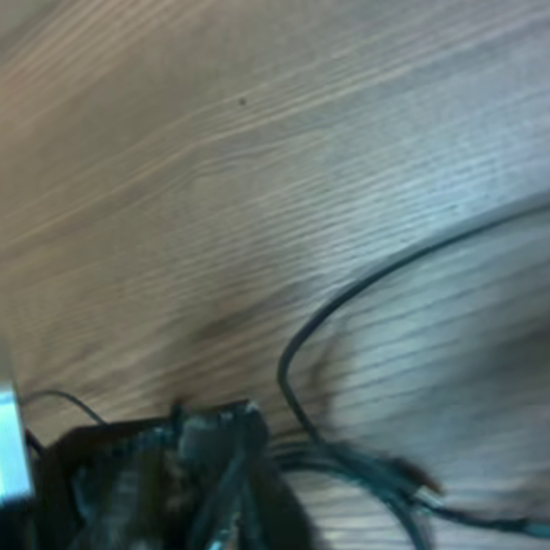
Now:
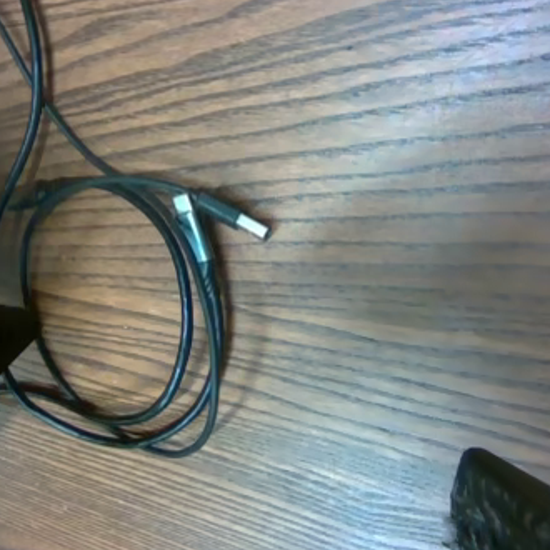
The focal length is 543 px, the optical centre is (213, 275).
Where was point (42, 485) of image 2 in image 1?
out of view
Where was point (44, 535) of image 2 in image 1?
out of view
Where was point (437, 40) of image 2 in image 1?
[263, 328]
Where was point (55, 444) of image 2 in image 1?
out of view
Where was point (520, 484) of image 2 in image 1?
on the gripper
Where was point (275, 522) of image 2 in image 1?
out of view
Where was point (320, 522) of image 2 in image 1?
out of view
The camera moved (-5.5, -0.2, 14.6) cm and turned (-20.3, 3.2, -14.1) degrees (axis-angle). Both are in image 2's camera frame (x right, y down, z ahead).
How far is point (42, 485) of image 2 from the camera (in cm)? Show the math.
In image 1: out of view, so can't triangulate
Depth by eye ≈ 31.1 cm
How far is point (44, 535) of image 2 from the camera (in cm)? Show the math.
In image 1: out of view, so can't triangulate
Depth by eye ≈ 32.1 cm
